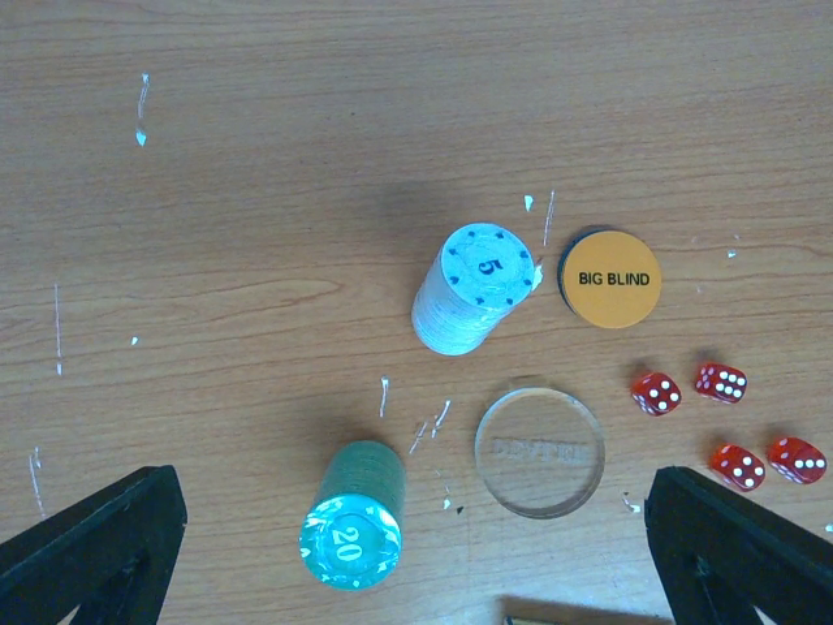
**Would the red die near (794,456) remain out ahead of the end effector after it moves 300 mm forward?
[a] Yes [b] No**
b

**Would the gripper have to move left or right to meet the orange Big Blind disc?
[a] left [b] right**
b

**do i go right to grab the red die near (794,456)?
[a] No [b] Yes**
b

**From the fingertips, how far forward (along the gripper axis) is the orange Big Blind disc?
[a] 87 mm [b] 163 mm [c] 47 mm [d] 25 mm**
b

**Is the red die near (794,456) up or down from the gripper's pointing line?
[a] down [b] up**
a

